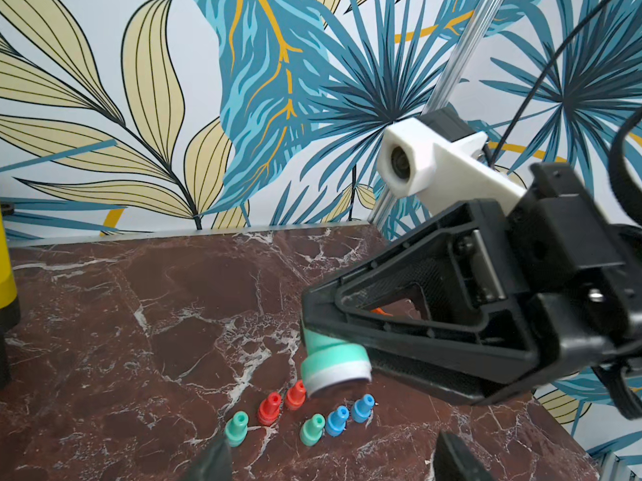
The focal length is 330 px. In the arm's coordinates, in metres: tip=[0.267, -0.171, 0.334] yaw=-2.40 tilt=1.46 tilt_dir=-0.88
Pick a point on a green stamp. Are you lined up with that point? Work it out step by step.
Green stamp: pixel (335, 364)
Spot straight below the gripper: below the picture
Gap right in the picture ~ 0.001 m
Gap up in the picture ~ 0.028 m
Picture right, in the arm's axes = (cos(yaw), sin(yaw)) = (cos(-2.40), sin(-2.40)) = (-0.737, -0.675)
Picture up, in the arm's axes = (-sin(yaw), cos(yaw)) = (0.675, -0.737)
Move = gap right * picture right + gap up * picture up = 0.001 * (-0.737, -0.675) + 0.028 * (0.675, -0.737) = (0.018, -0.021) m
New position = tip + move = (0.267, -0.171) + (0.018, -0.021) = (0.285, -0.192) m
Length of the move = sqrt(0.018**2 + (-0.021)**2) = 0.028 m
Lined up (within 0.02 m)? 0.028 >= 0.02, so no
